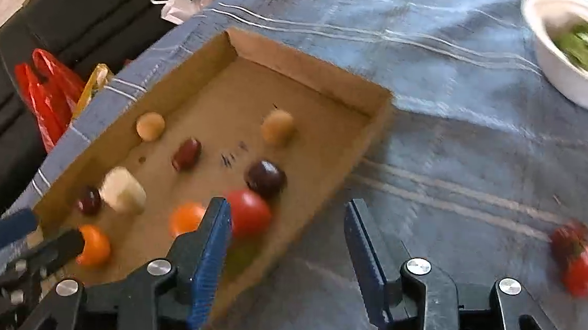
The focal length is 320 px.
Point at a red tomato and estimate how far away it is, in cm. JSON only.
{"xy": [249, 210], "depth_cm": 19.8}
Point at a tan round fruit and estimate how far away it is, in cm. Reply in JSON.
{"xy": [150, 125], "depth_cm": 29.0}
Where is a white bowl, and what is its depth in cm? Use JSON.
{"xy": [551, 12], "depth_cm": 22.2}
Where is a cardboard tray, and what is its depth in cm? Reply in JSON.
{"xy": [217, 97], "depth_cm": 31.6}
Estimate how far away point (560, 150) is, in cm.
18.1
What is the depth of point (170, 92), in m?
0.314
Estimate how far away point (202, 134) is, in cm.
28.9
